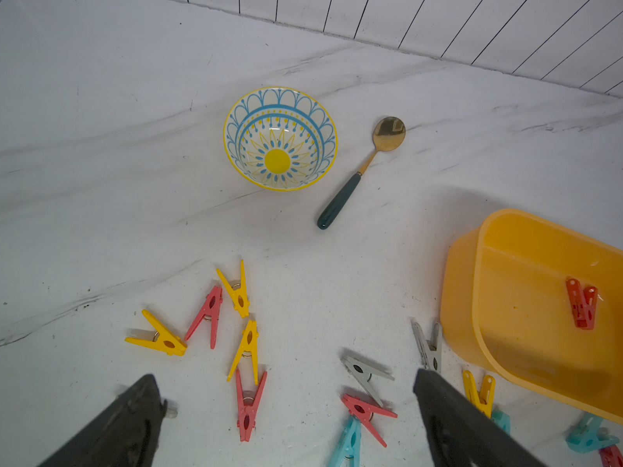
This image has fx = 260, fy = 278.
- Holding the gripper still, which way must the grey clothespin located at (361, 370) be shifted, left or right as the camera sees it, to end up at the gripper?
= left
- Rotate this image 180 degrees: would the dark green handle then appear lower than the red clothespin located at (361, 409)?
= yes
